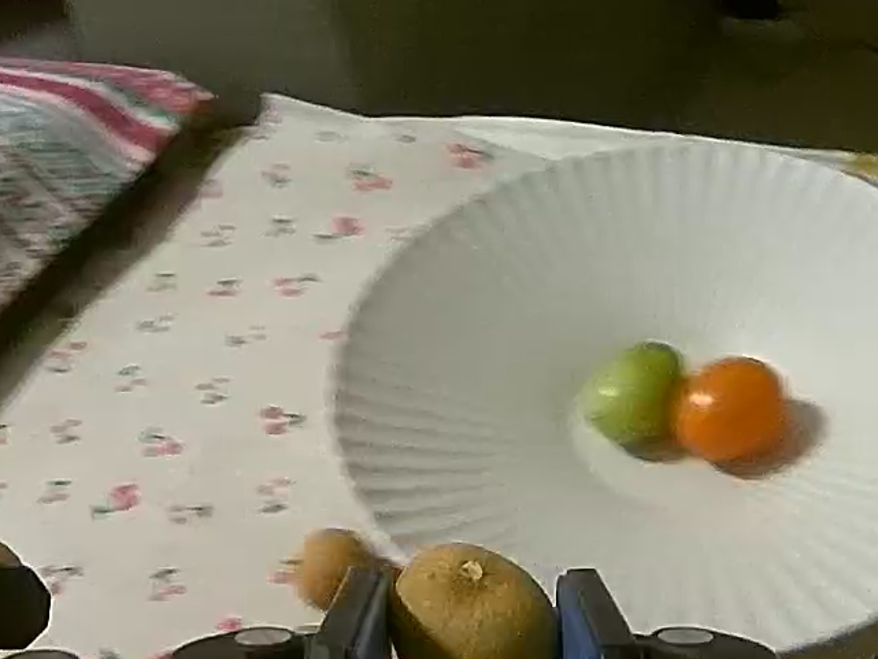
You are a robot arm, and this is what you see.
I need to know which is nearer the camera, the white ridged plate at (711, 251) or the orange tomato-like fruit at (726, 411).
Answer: I'd say the orange tomato-like fruit.
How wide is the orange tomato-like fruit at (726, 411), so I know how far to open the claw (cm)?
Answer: Around 4 cm, I'd say.
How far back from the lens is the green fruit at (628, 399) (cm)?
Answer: Maybe 31 cm.
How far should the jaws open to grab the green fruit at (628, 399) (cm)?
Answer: I'd put it at 3 cm.
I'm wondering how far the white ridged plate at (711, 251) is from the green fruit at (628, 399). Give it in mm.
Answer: Roughly 80 mm.
